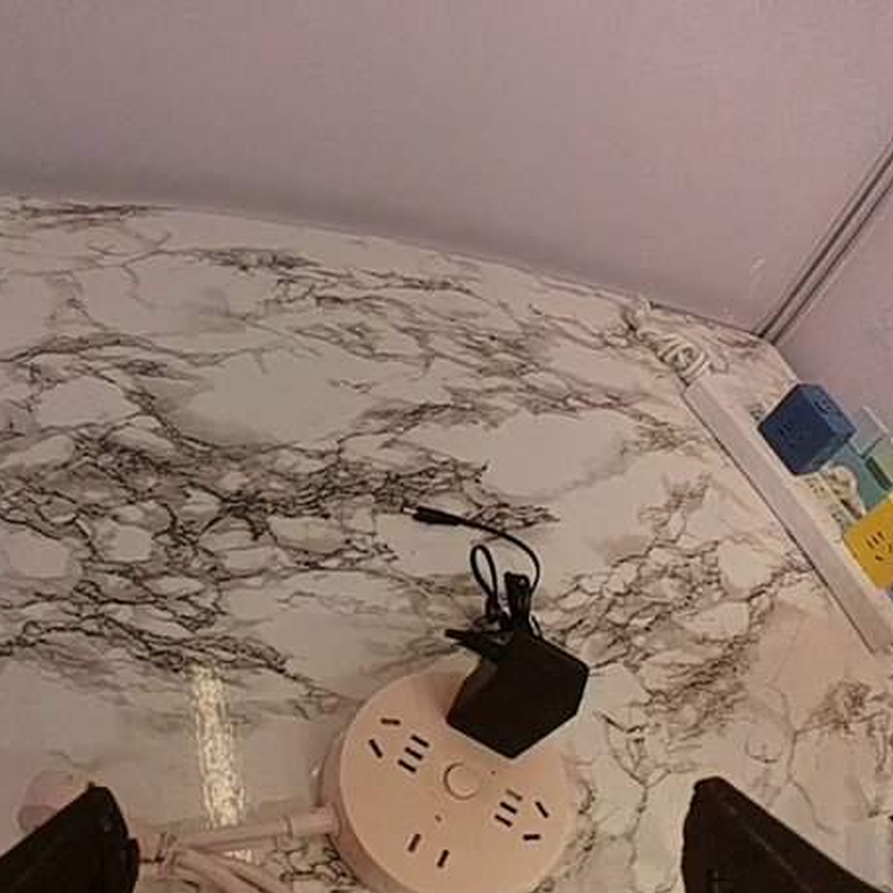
**Question:** Is the black adapter at (516,691) more than 30 centimetres distant from the gripper fingertips along a straight line?
a) Yes b) No
**Answer:** b)

**Question:** jaws left of the round socket hub at (437,827)?
a) Yes b) No
**Answer:** a)

**Question:** Is 18 centimetres forward too far, in the sense that the gripper's fingertips would go past the round socket hub at (437,827)?
a) Yes b) No
**Answer:** a)

**Question:** The round socket hub at (437,827) stays where it is. Does the black adapter at (516,691) need to move up or down in the image to get there?
a) up b) down
**Answer:** b)

